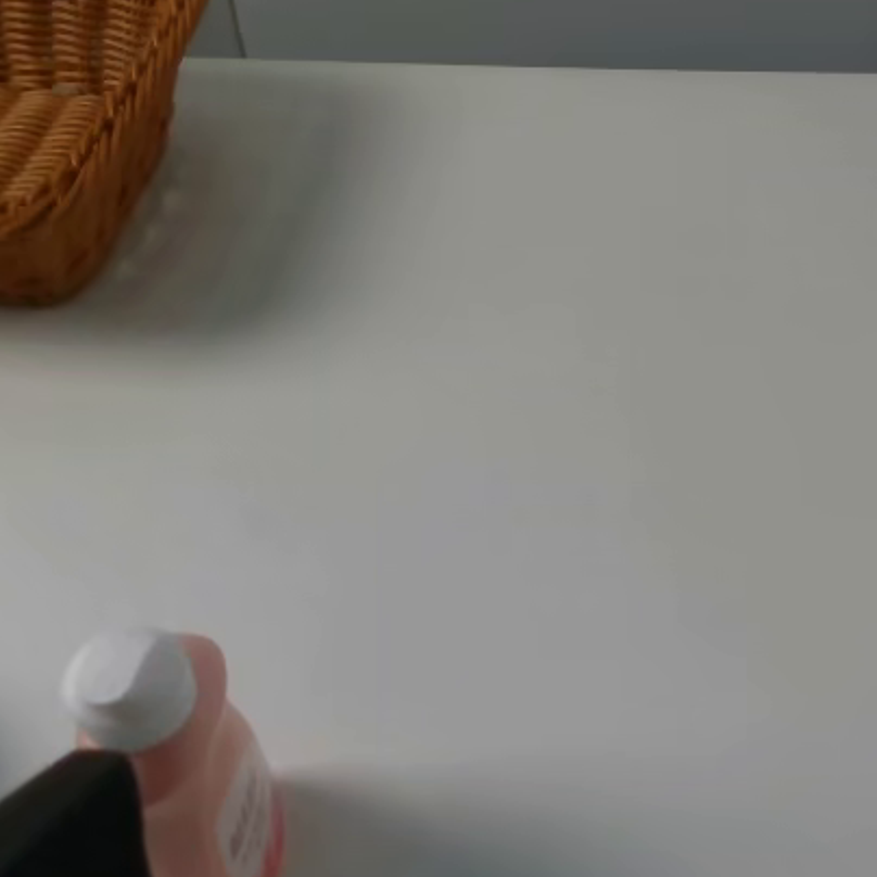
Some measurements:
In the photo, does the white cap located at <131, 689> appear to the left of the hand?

Yes.

